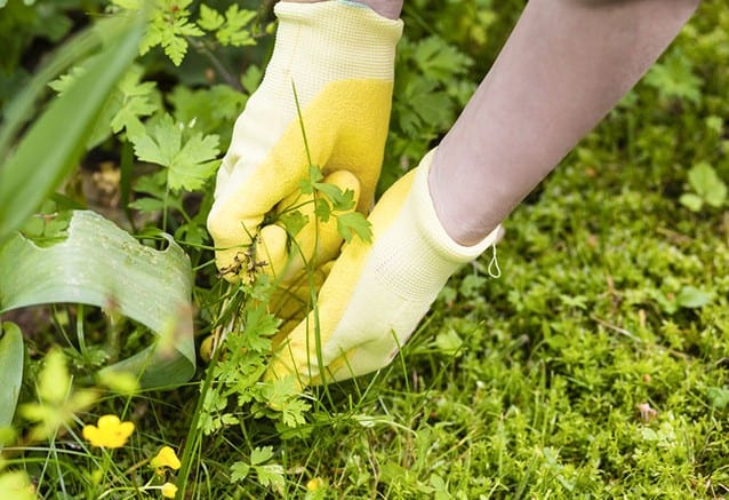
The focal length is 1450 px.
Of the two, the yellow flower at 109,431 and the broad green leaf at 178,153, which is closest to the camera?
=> the yellow flower
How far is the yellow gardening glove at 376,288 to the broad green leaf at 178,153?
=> 7.5 inches
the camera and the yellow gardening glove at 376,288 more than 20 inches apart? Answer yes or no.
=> yes
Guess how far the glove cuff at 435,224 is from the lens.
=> 39.3 inches
